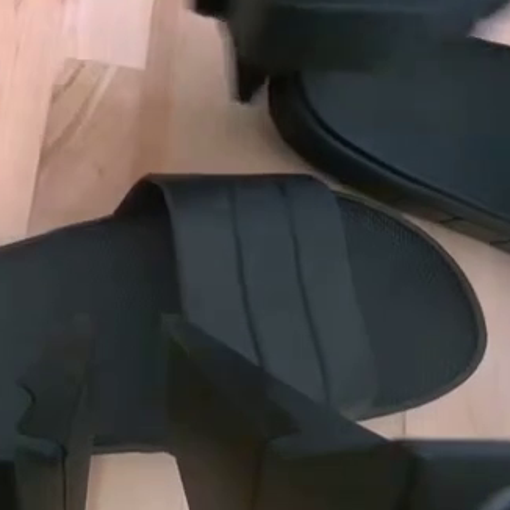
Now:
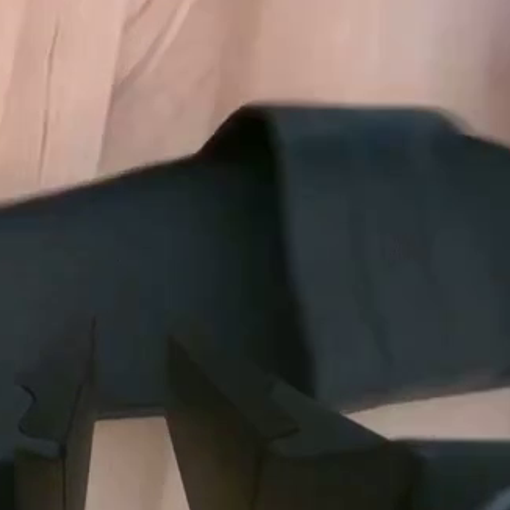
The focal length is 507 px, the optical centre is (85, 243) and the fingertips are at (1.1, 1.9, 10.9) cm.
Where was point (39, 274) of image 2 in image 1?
out of view
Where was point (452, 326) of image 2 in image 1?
[328, 362]
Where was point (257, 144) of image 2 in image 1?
[158, 208]
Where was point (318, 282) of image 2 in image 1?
[207, 326]
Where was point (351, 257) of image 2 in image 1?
[235, 302]
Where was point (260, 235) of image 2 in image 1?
[163, 286]
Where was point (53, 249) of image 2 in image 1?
out of view
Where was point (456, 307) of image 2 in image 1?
[329, 346]
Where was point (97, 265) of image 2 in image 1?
[22, 319]
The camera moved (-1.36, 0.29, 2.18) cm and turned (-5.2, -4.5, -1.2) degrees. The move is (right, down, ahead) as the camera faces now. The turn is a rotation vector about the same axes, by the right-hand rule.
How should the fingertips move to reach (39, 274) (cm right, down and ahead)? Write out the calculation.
Match in image 1: out of view, so can't triangulate
Depth ≈ 18.3 cm
Right of the camera = (x − centre x) × depth ÷ focal length = (39 − 85) × 18.3 ÷ 507 = -1.7 cm
Down from the camera = (y − centre y) × depth ÷ focal length = (274 − 243) × 18.3 ÷ 507 = 1.1 cm
Offset = (right, down, depth) − fingertips = (-1.7, 1.1, 18.3) − (1.1, 1.9, 10.9) = (-2.8, -0.8, 7.4) cm
If I closed now, would that point be between the fingertips? no
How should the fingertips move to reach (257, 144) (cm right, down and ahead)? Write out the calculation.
Match in image 1: (158, 208)
Lens distortion: small
With the camera's turn undone = (158, 208) rotated by (5.2, 4.5, 1.2) degrees = (201, 162)
Disparity in x = 201 − 257 = -56 px
Pixels from centre = 201 − 85 = 116 px
Depth = (focal length × move right − pixels from centre × move ahead) ÷ disparity = (507 × (-1.36) − 116 × 2.18) ÷ (-56) = (-689.52 − 252.88) ÷ (-56) = -942.4 ÷ (-56) = 16.8 cm
Right of the camera = (x − centre x) × depth ÷ focal length = (257 − 85) × 16.8 ÷ 507 = 5.7 cm
Down from the camera = (y − centre y) × depth ÷ focal length = (144 − 243) × 16.8 ÷ 507 = -3.3 cm
Offset = (right, down, depth) − fingertips = (5.7, -3.3, 16.8) − (1.1, 1.9, 10.9) = (4.6, -5.2, 5.9) cm
If I closed now, would that point be between the fingertips? no
